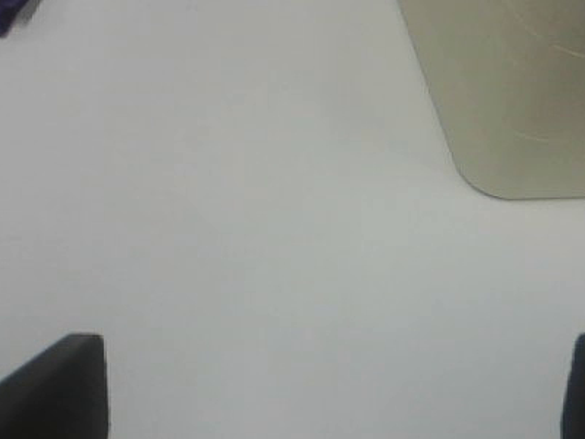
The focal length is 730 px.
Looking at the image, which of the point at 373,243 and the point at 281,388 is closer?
the point at 281,388

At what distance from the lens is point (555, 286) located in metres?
0.43

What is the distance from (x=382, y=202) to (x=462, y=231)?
0.05 m

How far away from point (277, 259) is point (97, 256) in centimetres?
9.9

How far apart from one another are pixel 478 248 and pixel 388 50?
0.18 m

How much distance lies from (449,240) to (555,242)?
0.225 ft

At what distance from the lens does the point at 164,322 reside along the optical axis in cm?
39.4

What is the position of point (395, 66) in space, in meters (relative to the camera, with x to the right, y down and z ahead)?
(0.077, -0.114, 0.538)

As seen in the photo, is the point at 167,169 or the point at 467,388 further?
the point at 167,169

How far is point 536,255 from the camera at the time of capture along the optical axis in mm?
444

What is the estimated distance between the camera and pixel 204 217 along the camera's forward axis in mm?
438

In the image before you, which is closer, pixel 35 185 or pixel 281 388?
pixel 281 388

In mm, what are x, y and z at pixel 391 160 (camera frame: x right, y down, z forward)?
(65, -39, 480)

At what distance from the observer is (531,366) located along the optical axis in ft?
1.30

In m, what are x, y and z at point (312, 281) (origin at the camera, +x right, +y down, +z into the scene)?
(0.011, 0.035, 0.417)

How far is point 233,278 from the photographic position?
1.357 feet

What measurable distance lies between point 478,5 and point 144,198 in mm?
228

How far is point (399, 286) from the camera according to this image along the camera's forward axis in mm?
421

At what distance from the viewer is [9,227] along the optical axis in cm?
42.1

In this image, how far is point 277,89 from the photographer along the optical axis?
20.06 inches

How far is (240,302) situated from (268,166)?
0.10 m
